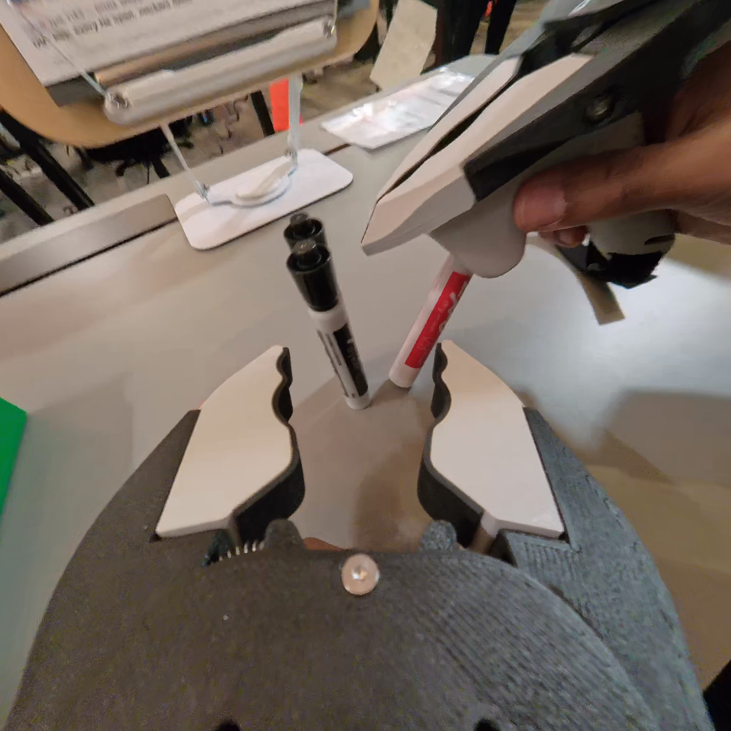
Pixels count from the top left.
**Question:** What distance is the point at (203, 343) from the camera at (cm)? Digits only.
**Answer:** 27.2

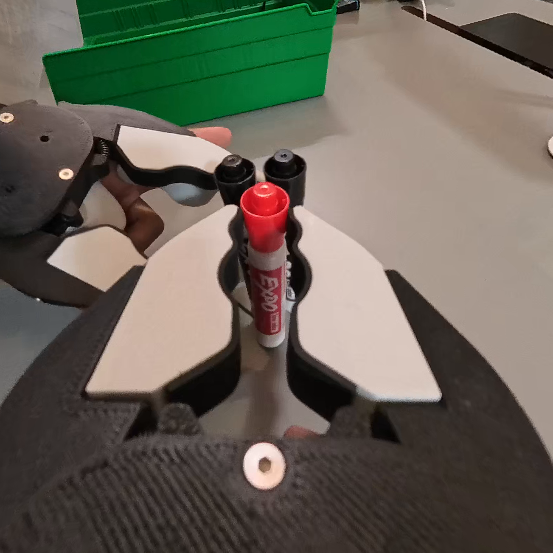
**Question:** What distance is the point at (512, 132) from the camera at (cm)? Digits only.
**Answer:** 31.6

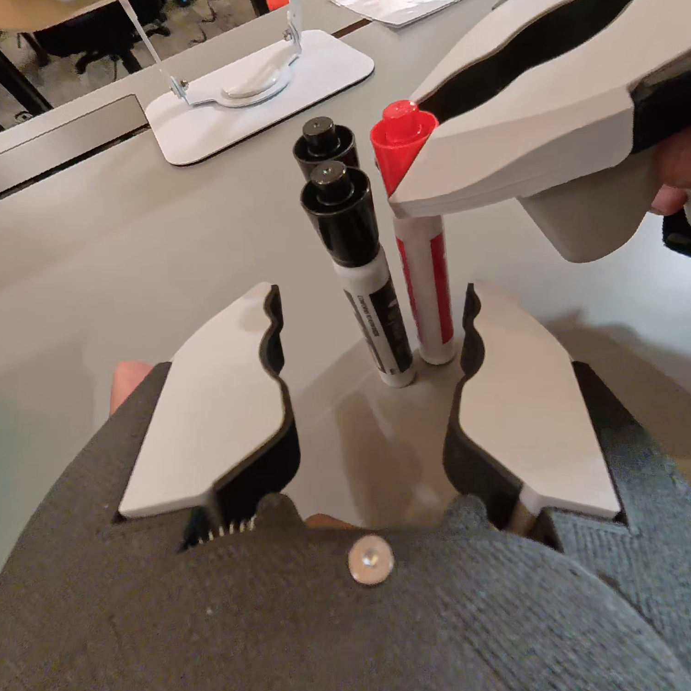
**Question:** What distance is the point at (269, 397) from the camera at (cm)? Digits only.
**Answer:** 8.3

